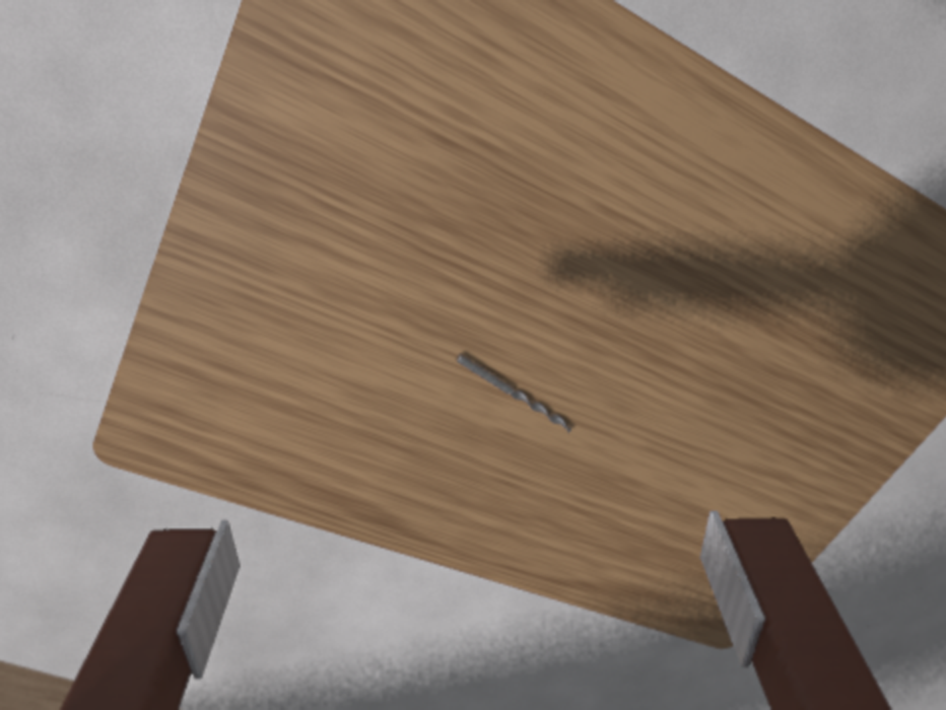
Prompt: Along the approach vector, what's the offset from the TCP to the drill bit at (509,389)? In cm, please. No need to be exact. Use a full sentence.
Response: To be level with the drill bit at (509,389), the gripper must still advance 12 cm.

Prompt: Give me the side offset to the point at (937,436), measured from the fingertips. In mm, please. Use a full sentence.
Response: Compared with the fingertips, the point at (937,436) sits off to the side by 185 mm to the right.

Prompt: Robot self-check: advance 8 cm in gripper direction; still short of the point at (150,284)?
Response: yes

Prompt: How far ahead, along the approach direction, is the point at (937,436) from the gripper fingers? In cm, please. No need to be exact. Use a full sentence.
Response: To be level with the point at (937,436), the gripper must still advance 14 cm.

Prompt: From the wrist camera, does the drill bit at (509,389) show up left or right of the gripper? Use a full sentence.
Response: The lateral correction needed for the drill bit at (509,389) is to the right.

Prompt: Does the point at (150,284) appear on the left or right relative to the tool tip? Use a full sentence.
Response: For alignment with the point at (150,284), the direction of travel is left.

